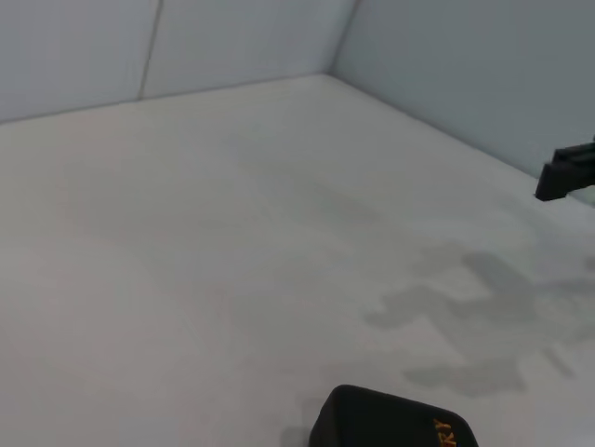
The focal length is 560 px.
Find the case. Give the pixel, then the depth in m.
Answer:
(396, 424), 0.246 m

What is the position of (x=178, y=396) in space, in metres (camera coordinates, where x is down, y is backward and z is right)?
(0.074, -0.249, -0.049)

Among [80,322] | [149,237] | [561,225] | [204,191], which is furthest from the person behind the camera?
[561,225]

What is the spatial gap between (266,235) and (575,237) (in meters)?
0.375

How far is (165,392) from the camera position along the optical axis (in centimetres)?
24.8

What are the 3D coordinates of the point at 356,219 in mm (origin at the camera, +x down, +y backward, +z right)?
(-5, -454, 52)

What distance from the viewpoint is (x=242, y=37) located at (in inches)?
21.91

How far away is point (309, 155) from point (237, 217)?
0.522ft

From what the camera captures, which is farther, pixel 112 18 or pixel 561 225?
pixel 561 225

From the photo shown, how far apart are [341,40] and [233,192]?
408mm

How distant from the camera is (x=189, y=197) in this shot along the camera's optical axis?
0.391m

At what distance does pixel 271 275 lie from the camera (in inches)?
13.76

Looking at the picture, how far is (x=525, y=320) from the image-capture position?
412 millimetres

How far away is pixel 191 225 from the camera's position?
1.192 feet

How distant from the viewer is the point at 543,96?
671 millimetres

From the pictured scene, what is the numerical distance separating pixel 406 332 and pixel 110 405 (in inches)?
7.27

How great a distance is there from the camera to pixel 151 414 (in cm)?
23.6

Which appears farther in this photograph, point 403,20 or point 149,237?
point 403,20
